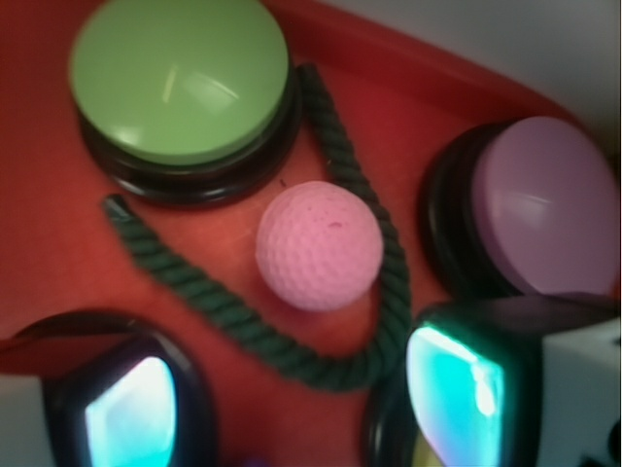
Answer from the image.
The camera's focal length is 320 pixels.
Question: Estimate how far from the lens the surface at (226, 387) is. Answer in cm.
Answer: 11.4

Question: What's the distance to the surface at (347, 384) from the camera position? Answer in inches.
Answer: 4.4

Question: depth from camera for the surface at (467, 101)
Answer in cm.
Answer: 13.9

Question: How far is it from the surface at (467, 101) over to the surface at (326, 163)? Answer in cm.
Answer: 7.2

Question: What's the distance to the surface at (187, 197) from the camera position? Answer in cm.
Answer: 11.3

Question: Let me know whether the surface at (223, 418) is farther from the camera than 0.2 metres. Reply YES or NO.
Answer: NO

